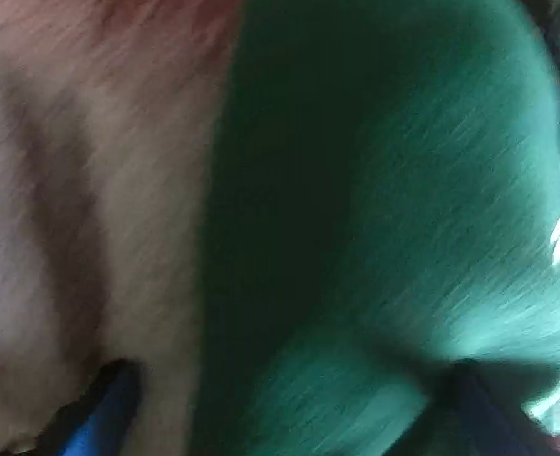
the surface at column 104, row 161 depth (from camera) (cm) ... 10.2
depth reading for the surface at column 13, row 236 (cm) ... 8.4
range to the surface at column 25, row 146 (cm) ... 8.6
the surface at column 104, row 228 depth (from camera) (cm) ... 10.3
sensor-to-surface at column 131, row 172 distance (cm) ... 10.8
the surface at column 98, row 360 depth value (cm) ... 10.0
